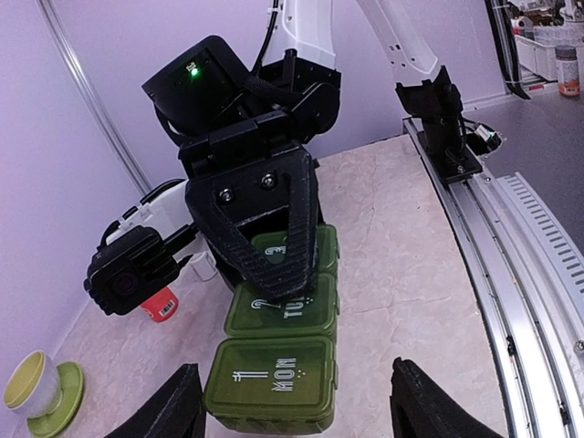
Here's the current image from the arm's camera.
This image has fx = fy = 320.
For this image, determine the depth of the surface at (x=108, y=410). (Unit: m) 0.325 m
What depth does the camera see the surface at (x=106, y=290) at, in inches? 5.9 in
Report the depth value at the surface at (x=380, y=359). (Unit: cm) 27.0 cm
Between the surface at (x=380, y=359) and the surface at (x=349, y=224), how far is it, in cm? 22.3 cm
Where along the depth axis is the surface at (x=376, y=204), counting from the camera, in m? 0.471 m
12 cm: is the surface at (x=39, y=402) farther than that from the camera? Yes
